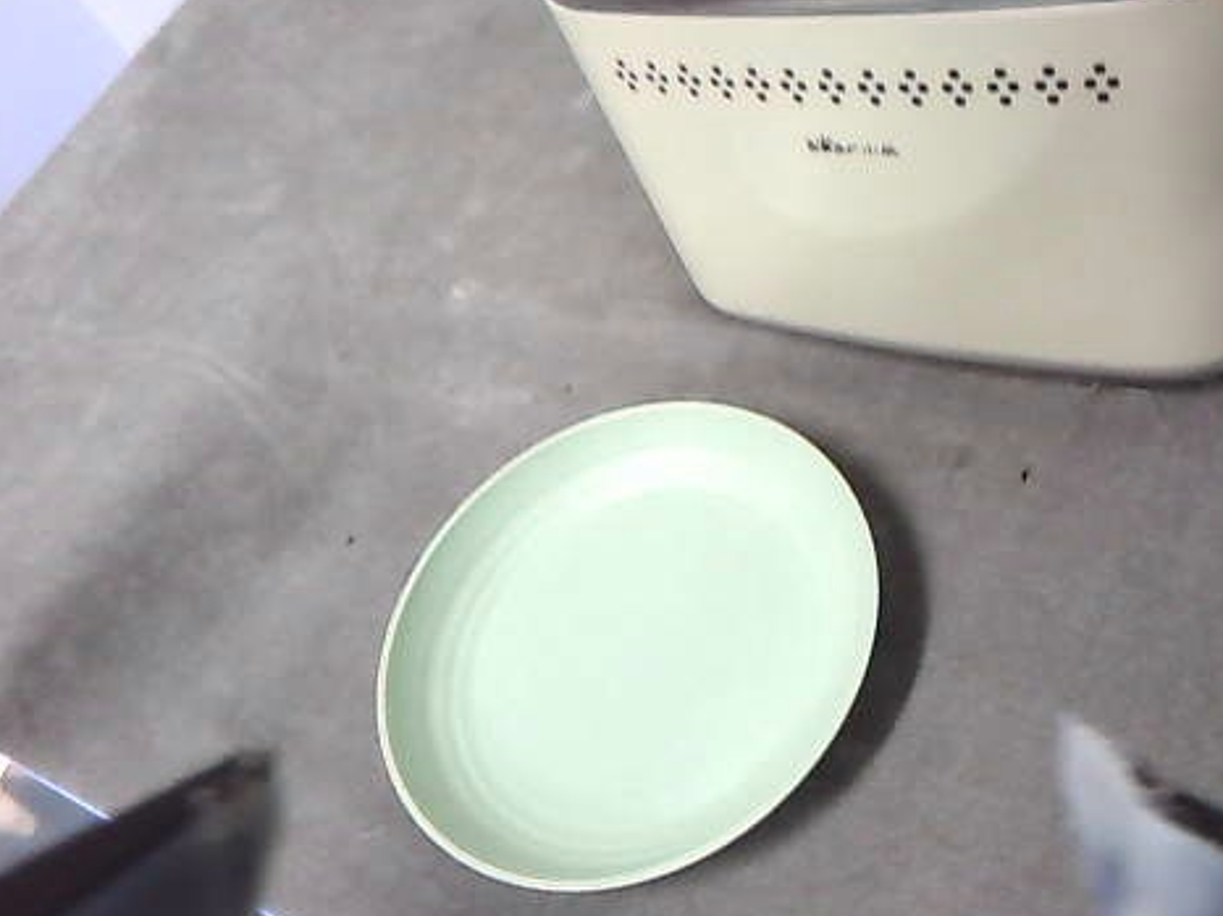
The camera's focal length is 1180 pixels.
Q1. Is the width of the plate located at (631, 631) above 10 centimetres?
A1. Yep

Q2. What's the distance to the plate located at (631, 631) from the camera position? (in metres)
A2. It's roughly 0.450 metres from the lens.

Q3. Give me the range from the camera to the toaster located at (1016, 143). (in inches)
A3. About 13.5 inches from the camera.

